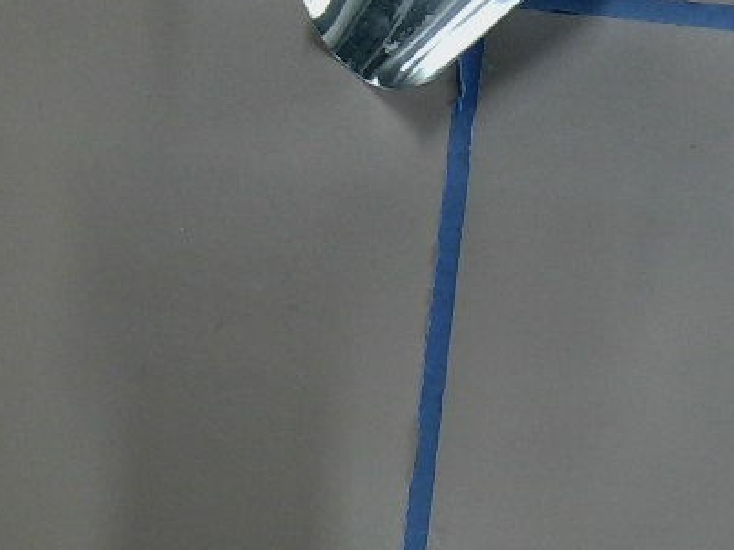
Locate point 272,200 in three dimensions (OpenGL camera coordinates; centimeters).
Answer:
(-3.9, 3.1, -36.3)

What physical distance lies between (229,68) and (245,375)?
129 mm

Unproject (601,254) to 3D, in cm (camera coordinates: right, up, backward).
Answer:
(9.9, 0.9, -34.8)

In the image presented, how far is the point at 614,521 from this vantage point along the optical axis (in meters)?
0.346

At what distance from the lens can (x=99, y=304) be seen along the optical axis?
371 mm

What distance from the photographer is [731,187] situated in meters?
0.343

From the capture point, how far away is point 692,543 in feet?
1.125

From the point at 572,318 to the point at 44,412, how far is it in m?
0.230

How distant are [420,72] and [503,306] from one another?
101mm

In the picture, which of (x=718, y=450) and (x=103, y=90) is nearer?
(x=718, y=450)

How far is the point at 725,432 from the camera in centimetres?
34.2

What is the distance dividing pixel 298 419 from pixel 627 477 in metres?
0.142

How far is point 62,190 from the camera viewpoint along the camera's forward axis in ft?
1.222

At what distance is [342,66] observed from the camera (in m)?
0.360

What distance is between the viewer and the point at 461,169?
0.355 metres

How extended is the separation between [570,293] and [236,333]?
0.143 m

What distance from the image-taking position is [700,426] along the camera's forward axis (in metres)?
0.343

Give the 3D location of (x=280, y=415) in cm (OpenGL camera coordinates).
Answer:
(-3.7, -6.0, -36.2)

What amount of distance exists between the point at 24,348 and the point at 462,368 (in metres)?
0.188

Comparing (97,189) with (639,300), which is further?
(97,189)

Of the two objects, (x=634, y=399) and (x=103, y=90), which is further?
(x=103, y=90)
